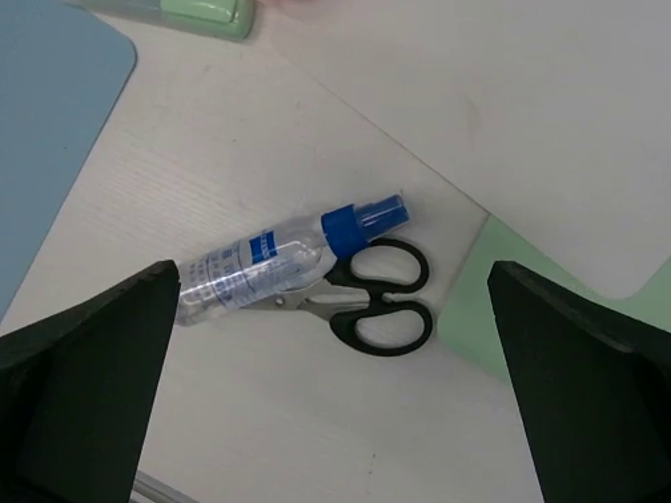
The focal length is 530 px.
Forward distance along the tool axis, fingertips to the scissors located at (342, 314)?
4.9 centimetres.

